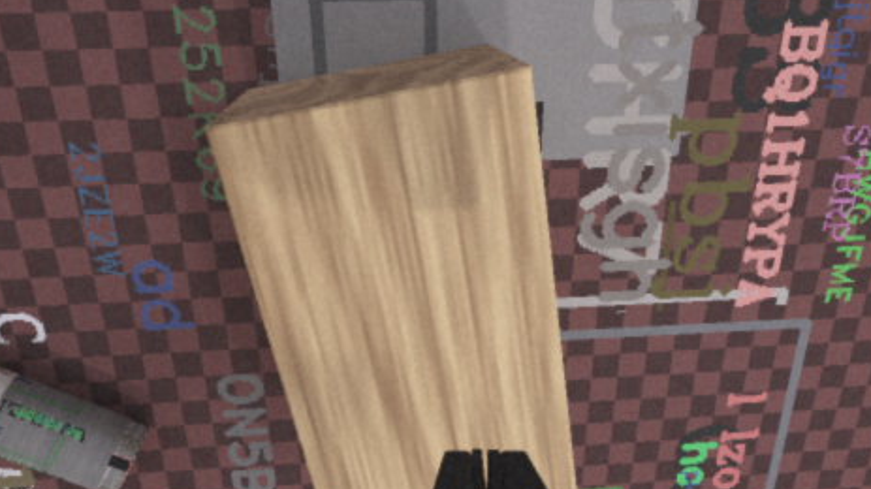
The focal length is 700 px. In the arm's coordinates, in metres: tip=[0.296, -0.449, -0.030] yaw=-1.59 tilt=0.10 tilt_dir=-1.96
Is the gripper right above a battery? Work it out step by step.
Battery: at (38, 425)
Going straight down, the gripper lands at: (451, 332)
Error right in the picture ≈ -0.104 m
Error up in the picture ≈ -0.039 m
Picture right, in the arm's axes = (cos(yaw), sin(yaw)) = (cos(-1.59), sin(-1.59)) = (-0.019, -1.000)
Picture up, in the arm's axes = (-sin(yaw), cos(yaw)) = (1.000, -0.019)
Move = error right * picture right + error up * picture up = -0.104 * (-0.019, -1.000) + (-0.039) * (1.000, -0.019) = (-0.037, 0.105) m
Target = tip + move = (0.296, -0.449) + (-0.037, 0.105) = (0.259, -0.344) m
Distance to move = sqrt((-0.037)^2 + 0.105^2) = 0.111 m
Lined up (within 0.02 m)? 0.111 >= 0.02, so no
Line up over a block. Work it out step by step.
Block: at (401, 277)
Going straight down, the gripper lands at: (451, 332)
Error right in the picture ≈ -0.010 m
Error up in the picture ≈ 0.012 m
Picture right, in the arm's axes = (cos(yaw), sin(yaw)) = (cos(-1.59), sin(-1.59)) = (-0.019, -1.000)
Picture up, in the arm's axes = (-sin(yaw), cos(yaw)) = (1.000, -0.019)
Move = error right * picture right + error up * picture up = -0.010 * (-0.019, -1.000) + 0.012 * (1.000, -0.019) = (0.012, 0.010) m
Target = tip + move = (0.296, -0.449) + (0.012, 0.010) = (0.308, -0.439) m
Distance to move = sqrt(0.012^2 + 0.010^2) = 0.016 m
Already lined up (within 0.02 m)? 0.016 < 0.02, so yes
